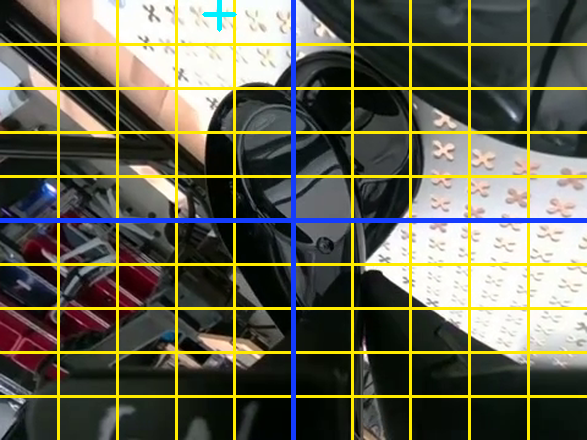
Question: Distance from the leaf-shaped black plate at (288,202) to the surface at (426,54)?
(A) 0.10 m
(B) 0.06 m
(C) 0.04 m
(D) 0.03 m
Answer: B

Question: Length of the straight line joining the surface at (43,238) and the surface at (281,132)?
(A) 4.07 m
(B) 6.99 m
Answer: A

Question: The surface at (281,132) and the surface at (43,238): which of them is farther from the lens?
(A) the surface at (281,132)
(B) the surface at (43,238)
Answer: B

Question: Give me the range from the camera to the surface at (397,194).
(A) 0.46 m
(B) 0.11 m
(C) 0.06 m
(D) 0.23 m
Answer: B

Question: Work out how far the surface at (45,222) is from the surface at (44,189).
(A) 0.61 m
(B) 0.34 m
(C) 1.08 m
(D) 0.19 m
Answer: B

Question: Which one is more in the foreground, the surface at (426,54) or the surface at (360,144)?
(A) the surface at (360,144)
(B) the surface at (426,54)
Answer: B

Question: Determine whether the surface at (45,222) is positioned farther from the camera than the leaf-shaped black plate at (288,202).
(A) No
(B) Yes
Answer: B

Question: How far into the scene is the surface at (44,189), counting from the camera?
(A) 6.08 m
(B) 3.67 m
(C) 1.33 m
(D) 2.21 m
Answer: B

